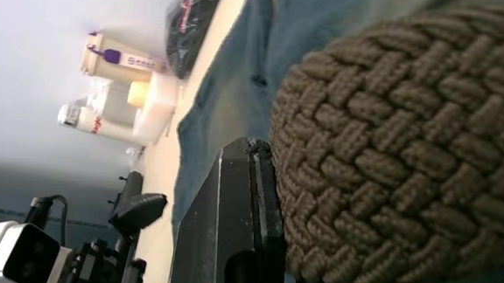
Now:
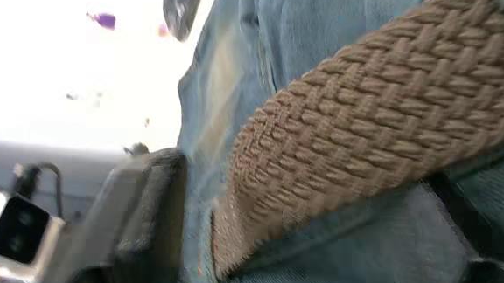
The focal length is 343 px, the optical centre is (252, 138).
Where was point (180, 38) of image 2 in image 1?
[181, 75]
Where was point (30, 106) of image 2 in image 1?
[26, 130]
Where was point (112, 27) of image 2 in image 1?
[116, 61]
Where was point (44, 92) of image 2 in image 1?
[42, 117]
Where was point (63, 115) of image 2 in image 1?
[58, 140]
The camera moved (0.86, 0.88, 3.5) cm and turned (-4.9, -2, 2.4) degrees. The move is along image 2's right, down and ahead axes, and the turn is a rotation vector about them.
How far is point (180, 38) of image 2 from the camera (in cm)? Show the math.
Match in image 1: (181, 75)
Lens distortion: small
Corrected for the turn = (181, 75) rotated by (4.9, 2, -2.4) degrees = (189, 48)
Shift in y = 48 - 38 = 10 px
Pixels from centre = 48 - 138 = -90 px
Depth = (focal length * move down - pixels from centre * move ahead) / shift = (343 * 0.88 - (-90) * 3.5) / 10 = (301.84 - (-315)) / 10 = 616.84 / 10 = 61.7 cm
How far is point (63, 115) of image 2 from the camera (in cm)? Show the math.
Match in image 1: (58, 140)
Lens distortion: small
Corrected for the turn = (58, 140) rotated by (4.9, 2, -2.4) degrees = (73, 119)
Shift in x = 73 - 63 = 10 px
Pixels from centre = 73 - 252 = -179 px
Depth = (focal length * move right - pixels from centre * move ahead) / shift = (343 * 0.86 - (-179) * 3.5) / 10 = (294.98 - (-626.5)) / 10 = 921.48 / 10 = 92.1 cm
